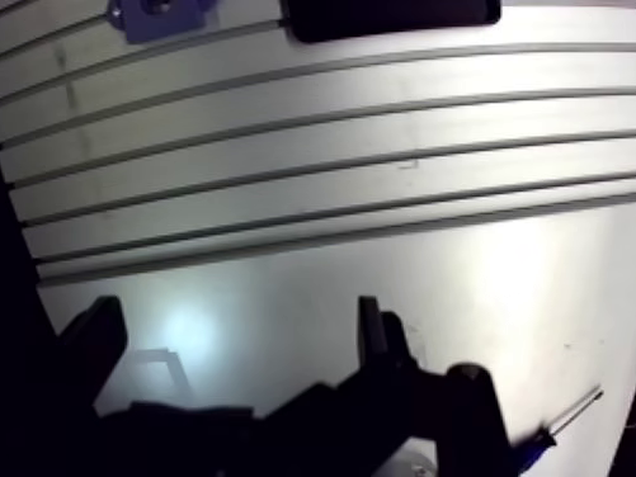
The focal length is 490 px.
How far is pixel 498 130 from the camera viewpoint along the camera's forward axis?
0.470 metres

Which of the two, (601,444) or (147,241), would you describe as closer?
(147,241)

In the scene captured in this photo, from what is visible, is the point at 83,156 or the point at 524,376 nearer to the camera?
the point at 83,156

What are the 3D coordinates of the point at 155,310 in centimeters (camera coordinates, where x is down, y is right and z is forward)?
(8.3, -19.0, 54.4)

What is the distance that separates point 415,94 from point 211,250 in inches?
10.69

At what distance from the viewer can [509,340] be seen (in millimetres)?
558

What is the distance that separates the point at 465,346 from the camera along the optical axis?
0.561 meters

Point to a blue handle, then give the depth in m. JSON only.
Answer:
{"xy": [535, 448], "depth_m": 0.615}

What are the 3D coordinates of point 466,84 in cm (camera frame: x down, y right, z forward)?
(-15.4, 14.7, 45.2)

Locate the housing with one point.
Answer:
(163, 14)

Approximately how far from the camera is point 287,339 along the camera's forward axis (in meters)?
0.558

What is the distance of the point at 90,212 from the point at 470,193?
16.57 inches

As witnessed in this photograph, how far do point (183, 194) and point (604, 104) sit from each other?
47.1 cm

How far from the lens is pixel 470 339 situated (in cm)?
55.9

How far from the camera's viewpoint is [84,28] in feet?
1.414

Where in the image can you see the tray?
[392,14]

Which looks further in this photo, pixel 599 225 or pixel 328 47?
pixel 599 225

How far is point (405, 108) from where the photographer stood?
46.9cm

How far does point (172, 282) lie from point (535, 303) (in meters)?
0.425

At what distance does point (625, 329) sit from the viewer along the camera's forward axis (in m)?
0.553
